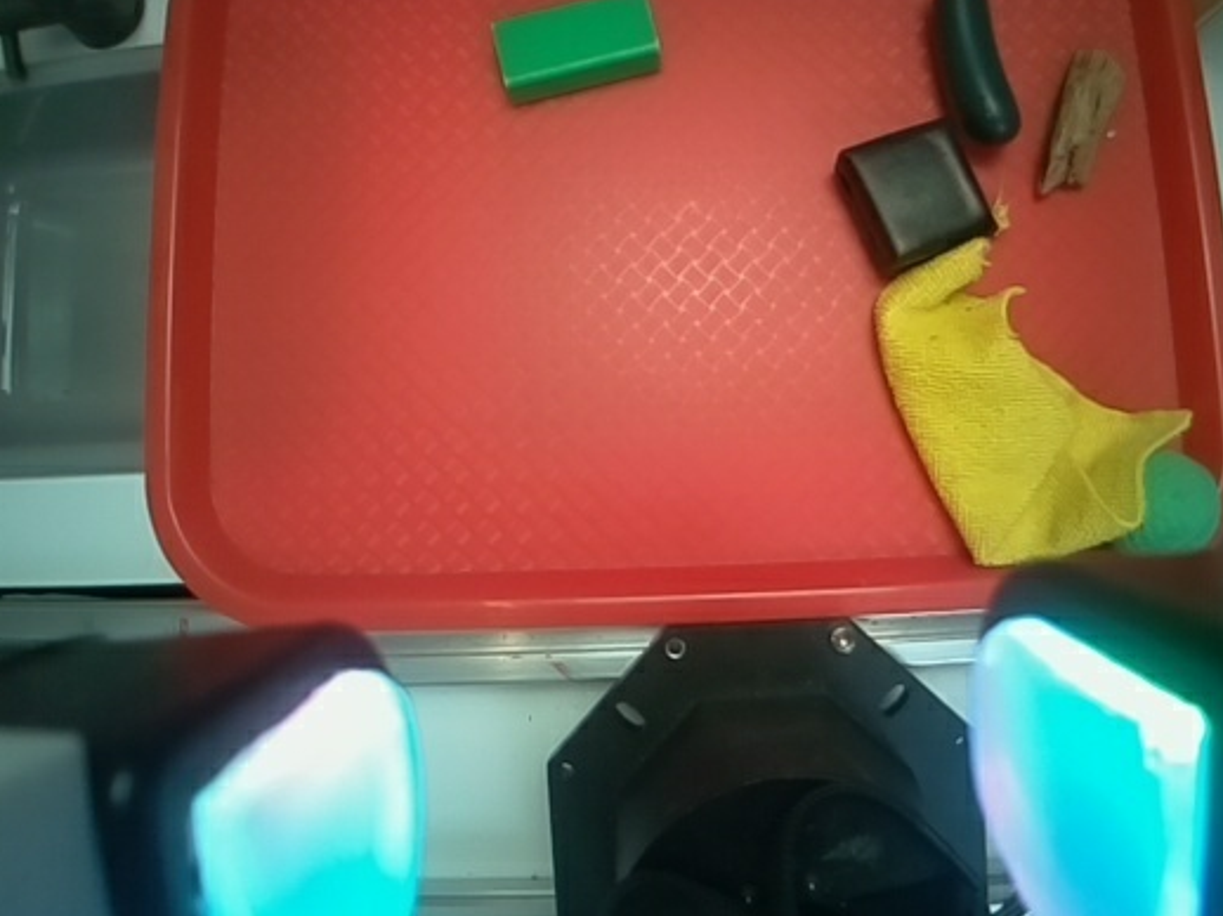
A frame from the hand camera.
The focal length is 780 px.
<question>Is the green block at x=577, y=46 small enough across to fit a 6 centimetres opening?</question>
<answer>Yep.</answer>
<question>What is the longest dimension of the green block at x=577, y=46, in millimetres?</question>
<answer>62 millimetres.</answer>
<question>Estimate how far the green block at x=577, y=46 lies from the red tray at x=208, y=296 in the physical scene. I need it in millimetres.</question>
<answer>173 millimetres.</answer>
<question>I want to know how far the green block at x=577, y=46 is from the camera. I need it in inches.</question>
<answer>11.7 inches.</answer>
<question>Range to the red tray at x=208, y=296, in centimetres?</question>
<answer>29.6 centimetres.</answer>
